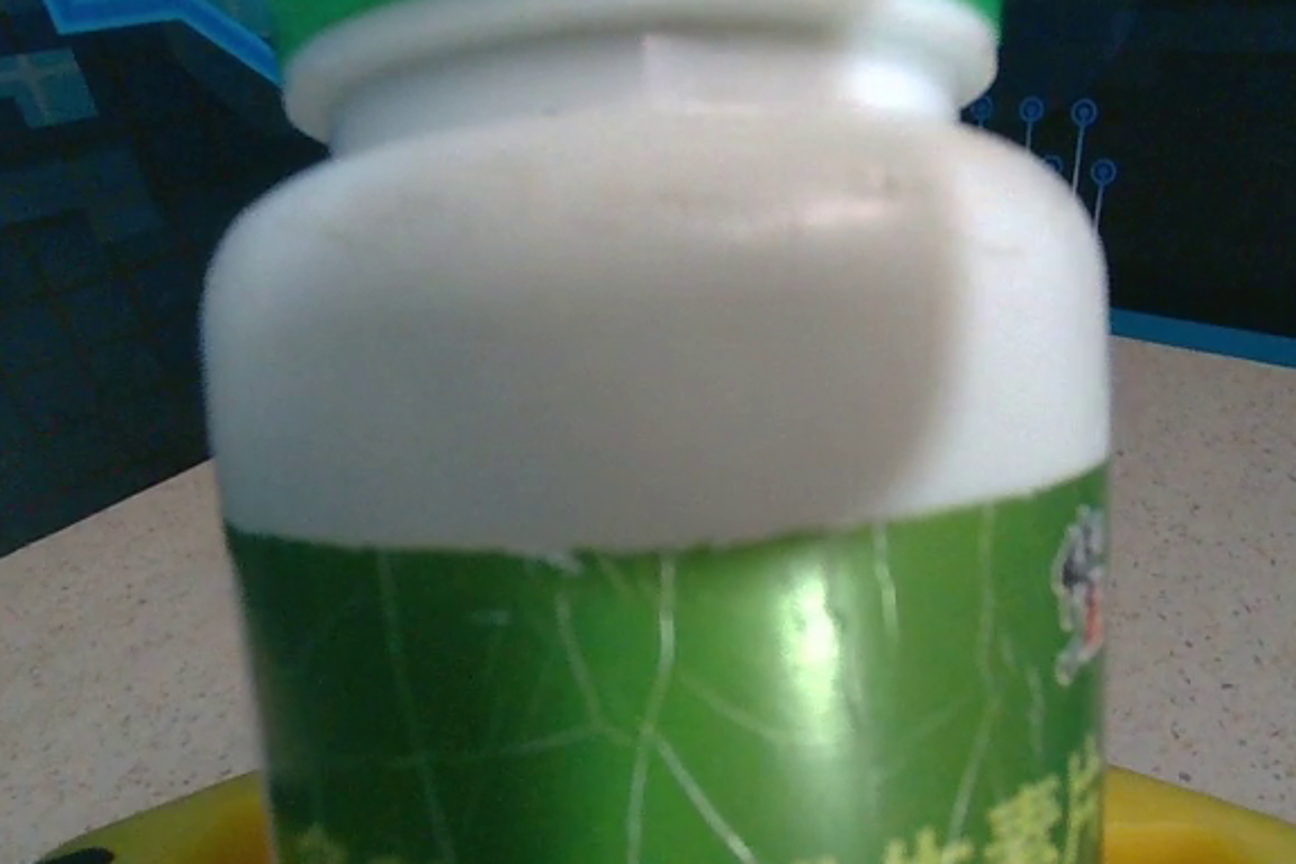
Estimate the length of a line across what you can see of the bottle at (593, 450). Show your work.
Real size ≈ 5.3 cm
Edges: (214, 450), (1105, 450)
Apparent size = 1105 - 214 = 891 px
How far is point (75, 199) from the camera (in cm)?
46.7
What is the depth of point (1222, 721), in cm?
31.3
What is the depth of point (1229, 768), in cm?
29.5
